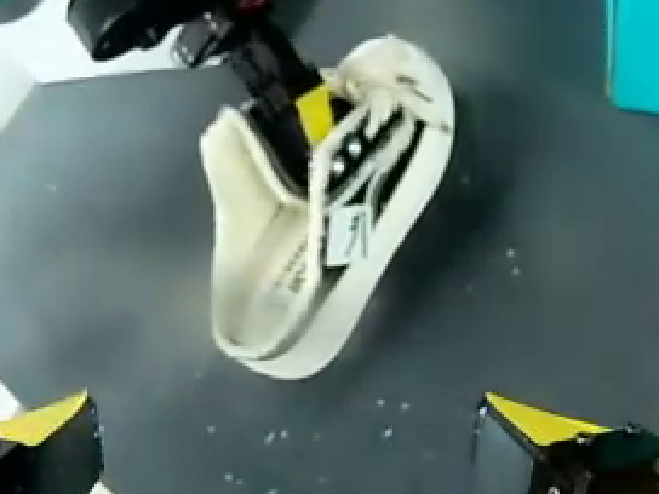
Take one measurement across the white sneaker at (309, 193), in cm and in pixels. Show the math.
Physical size ≈ 14.1 cm
Edges: (204, 131), (398, 246)
Apparent size = √((398 - 204)² + (246 - 131)²) = 226 px
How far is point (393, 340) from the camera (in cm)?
30.6
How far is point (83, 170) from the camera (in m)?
0.536
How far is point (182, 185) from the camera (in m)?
0.453
